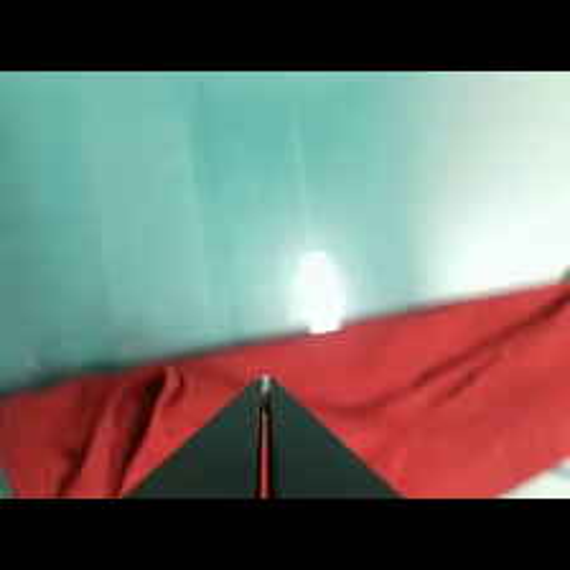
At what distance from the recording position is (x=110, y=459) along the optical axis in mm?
315

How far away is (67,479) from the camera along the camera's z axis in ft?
0.99

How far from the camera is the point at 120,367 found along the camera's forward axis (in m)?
0.32

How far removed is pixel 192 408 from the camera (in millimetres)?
336

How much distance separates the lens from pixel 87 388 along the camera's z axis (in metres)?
0.31

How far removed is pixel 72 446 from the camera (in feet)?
1.00

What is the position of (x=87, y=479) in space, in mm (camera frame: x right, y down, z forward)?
(-89, 93, 307)

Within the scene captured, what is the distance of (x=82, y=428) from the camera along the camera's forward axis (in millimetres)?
308

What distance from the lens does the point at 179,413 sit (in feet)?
1.09

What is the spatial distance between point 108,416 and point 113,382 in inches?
0.68

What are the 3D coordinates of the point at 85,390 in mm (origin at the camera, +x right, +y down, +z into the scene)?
(-91, 49, 309)

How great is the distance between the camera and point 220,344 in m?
0.36

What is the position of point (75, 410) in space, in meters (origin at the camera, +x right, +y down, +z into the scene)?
(-0.095, 0.058, 0.306)
